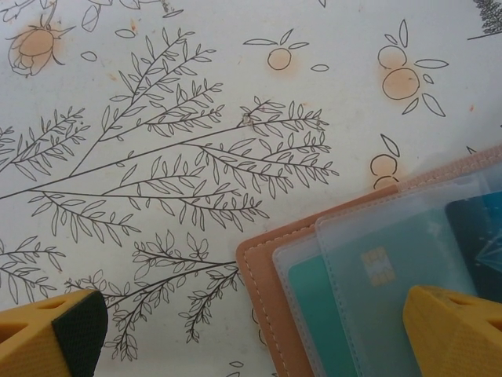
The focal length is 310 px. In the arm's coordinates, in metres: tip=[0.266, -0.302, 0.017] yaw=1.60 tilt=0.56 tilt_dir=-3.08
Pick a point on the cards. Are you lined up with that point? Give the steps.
Cards: pixel (329, 314)
Where the gripper would land: (254, 297)
Gap right in the picture: about 0.023 m
Gap up in the picture: about -0.004 m
Picture right, in the arm's axes = (cos(yaw), sin(yaw)) = (cos(1.60), sin(1.60)) = (-0.029, 1.000)
Picture up, in the arm's axes = (-sin(yaw), cos(yaw)) = (-1.000, -0.029)
Move = gap right * picture right + gap up * picture up = 0.023 * (-0.029, 1.000) + (-0.004) * (-1.000, -0.029) = (0.003, 0.023) m
Goal = tip + move = (0.266, -0.302) + (0.003, 0.023) = (0.269, -0.279) m
Length of the move = sqrt(0.003^2 + 0.023^2) = 0.023 m
Lined up (within 0.02 m)? 0.023 >= 0.02, so no
